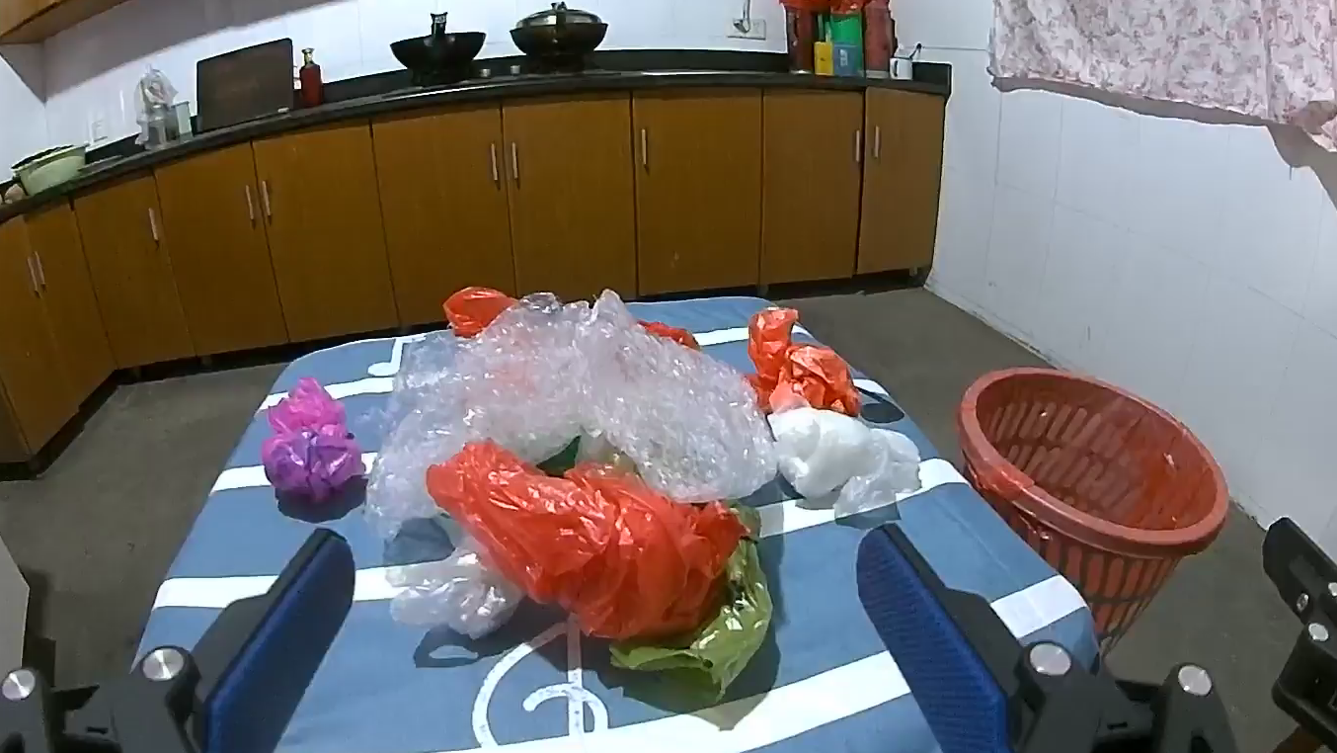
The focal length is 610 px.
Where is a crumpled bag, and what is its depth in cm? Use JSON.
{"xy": [604, 533], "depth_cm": 24.8}
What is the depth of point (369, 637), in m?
0.284
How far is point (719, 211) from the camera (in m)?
1.853
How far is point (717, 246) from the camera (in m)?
1.907
